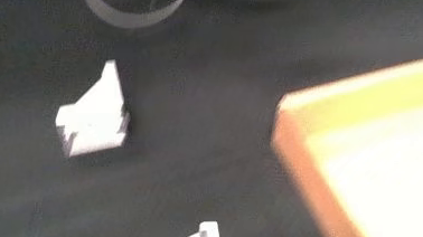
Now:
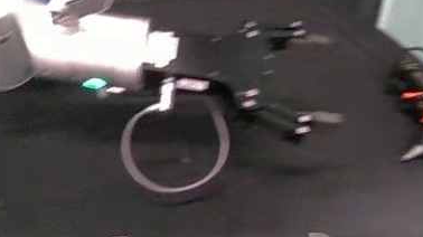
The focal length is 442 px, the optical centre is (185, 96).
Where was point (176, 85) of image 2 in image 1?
out of view
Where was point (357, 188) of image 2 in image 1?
[328, 17]
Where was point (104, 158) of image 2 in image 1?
[69, 10]
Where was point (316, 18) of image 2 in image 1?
out of view
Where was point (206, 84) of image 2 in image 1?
out of view
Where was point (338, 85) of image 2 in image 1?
out of view
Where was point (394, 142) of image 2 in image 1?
out of view
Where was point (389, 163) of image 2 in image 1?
out of view
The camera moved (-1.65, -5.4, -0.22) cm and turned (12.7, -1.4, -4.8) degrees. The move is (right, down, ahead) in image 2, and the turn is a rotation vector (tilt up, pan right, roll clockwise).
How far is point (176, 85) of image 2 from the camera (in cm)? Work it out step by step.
Match in image 1: out of view, so can't triangulate
Depth ≈ 32.7 cm
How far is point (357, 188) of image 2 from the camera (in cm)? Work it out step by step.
Match in image 1: (328, 17)
Lens distortion: small
Corrected for the turn = (328, 17) rotated by (-12.7, 1.4, 4.8) degrees = (340, 128)
Shift in y = 128 - 188 = -60 px
Pixels from centre = 128 - 96 = 32 px
Depth = (focal length · move down - pixels from centre · move ahead) / shift = (442 · (-5.4) - 32 · (-0.22)) / (-60) = (-2386.8 - (-7.04)) / (-60) = -2379.76 / (-60) = 39.7 cm
